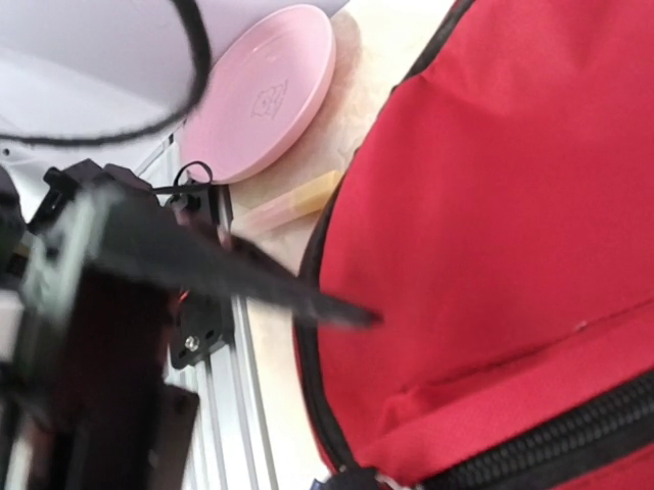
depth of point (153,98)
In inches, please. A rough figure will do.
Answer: roughly 23 in
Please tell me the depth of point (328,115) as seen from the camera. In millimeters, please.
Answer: roughly 434 mm
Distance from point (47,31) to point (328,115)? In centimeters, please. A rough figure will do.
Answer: roughly 32 cm
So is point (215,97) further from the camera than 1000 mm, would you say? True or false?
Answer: false
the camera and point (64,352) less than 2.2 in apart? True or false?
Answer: false
